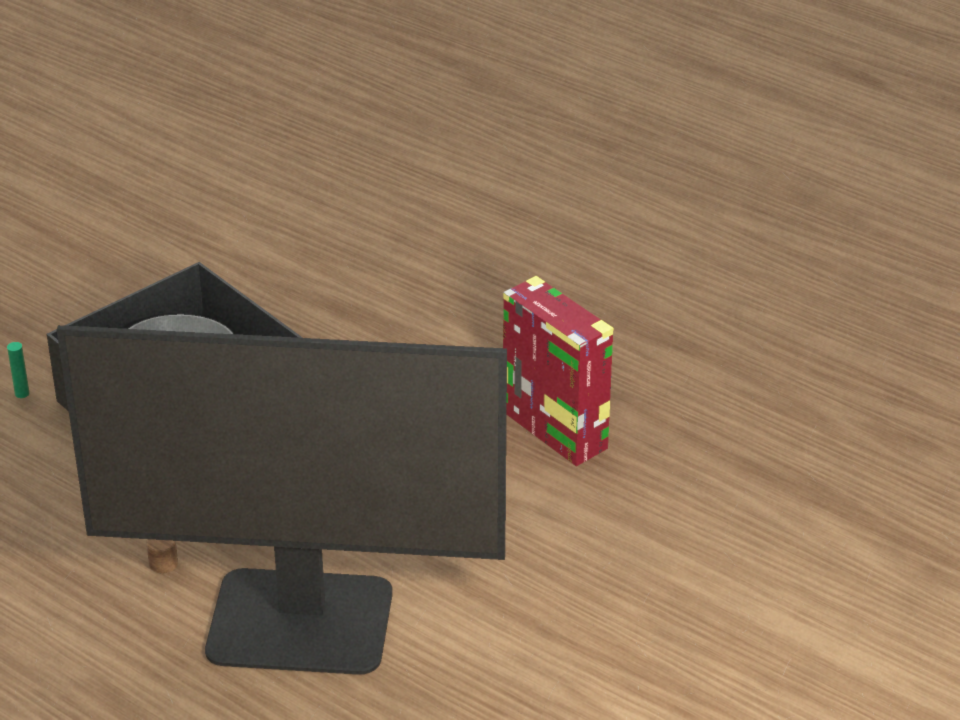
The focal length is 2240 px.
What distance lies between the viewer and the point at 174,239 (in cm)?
348.5

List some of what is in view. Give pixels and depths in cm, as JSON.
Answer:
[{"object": "monitor", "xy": [291, 470], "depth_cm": 265.5}, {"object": "box", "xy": [557, 369], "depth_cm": 299.1}]

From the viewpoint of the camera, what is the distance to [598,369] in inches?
117.25

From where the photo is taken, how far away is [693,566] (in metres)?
2.897

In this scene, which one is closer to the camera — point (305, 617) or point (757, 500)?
point (305, 617)

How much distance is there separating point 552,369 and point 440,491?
1.317ft

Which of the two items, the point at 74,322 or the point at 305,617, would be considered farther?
the point at 74,322

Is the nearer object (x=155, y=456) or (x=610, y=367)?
(x=155, y=456)

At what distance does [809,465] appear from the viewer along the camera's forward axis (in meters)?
3.056

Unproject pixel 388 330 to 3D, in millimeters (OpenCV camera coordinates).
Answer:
(-135, -44, 3299)

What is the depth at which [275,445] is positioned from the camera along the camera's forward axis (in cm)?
263.3

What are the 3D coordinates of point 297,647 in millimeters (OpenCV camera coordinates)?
(-226, 356, 2768)

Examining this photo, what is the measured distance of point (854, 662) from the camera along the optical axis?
2.761 metres

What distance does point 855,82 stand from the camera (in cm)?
385.7

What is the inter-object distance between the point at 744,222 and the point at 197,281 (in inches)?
34.57

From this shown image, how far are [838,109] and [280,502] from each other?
4.955ft

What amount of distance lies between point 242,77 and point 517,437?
1078mm

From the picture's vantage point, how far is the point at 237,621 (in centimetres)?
280.5
